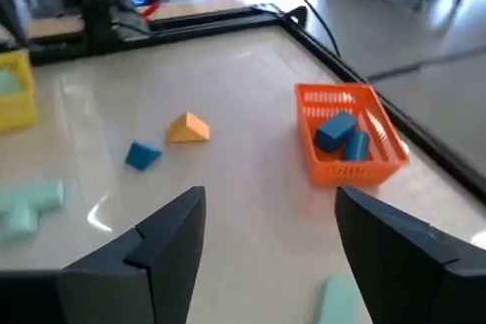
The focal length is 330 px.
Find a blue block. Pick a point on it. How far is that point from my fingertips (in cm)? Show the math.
Where the fingertips would meet: at (279, 202), depth: about 10.9 cm
Blue block: at (143, 156), depth: about 40.0 cm
Ahead = object depth - fingertip depth = 40.0 - 10.9 = 29.1 cm
Right of the fingertips: about -13.9 cm
Down from the fingertips: about -0.8 cm
Distance = sqrt(ahead^2 + right^2 + down^2) = sqrt(29.1^2 + (-13.9)^2 + (-0.8)^2) = 32.3 cm
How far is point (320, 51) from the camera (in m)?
0.610
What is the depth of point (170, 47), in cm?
61.3
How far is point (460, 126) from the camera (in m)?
1.805
